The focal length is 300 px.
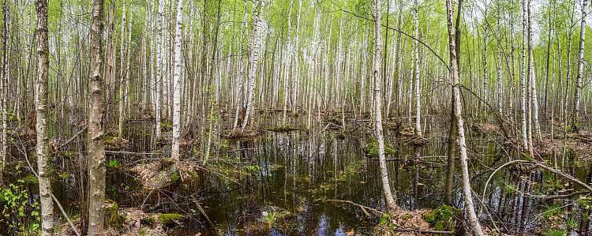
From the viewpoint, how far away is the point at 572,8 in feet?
40.6

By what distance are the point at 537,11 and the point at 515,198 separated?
635 inches

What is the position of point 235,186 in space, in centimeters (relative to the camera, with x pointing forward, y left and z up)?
(681, 138, -157)

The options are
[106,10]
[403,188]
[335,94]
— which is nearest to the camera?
[403,188]

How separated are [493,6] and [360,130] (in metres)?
8.26

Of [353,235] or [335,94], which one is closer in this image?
[353,235]

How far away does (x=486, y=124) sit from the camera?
49.6ft

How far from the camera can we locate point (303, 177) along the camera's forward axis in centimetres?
746

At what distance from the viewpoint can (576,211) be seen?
510 centimetres

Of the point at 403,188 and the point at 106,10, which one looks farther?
the point at 106,10

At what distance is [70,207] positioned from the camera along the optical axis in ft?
17.2

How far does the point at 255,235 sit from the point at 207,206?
60.9 inches

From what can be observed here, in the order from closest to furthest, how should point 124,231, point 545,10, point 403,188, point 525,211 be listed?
point 124,231
point 525,211
point 403,188
point 545,10

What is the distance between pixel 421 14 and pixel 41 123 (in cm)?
1907

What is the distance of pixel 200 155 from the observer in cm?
846

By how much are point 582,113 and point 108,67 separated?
3172cm

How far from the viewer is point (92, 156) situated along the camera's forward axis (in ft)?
6.14

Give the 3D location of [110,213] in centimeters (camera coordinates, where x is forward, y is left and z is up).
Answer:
(419, 260, -134)

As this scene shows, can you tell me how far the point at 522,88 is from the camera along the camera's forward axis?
8949 millimetres

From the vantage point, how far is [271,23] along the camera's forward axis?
66.4 ft

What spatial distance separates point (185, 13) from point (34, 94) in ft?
25.0

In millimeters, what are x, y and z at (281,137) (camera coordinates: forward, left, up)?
(13101, 641, -871)

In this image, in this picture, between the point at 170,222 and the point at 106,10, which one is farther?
the point at 106,10
